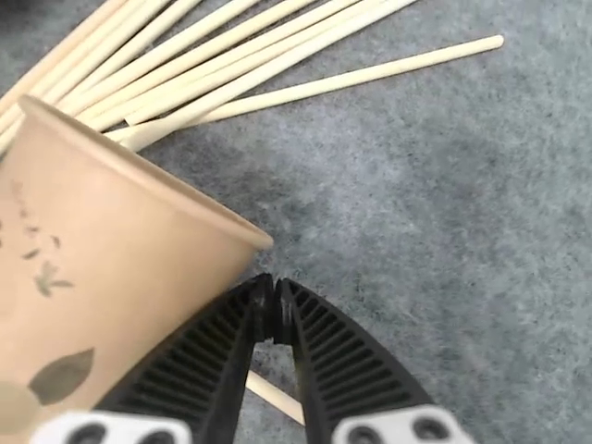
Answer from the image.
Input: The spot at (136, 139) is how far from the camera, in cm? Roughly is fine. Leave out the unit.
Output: 16
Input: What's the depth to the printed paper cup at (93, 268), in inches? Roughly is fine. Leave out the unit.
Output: 3
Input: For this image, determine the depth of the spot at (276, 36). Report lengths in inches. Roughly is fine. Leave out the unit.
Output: 7
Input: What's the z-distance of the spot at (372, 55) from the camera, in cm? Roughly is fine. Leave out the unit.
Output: 19
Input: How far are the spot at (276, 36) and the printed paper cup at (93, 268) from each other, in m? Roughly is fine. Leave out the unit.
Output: 0.14
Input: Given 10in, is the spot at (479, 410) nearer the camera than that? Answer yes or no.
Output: yes
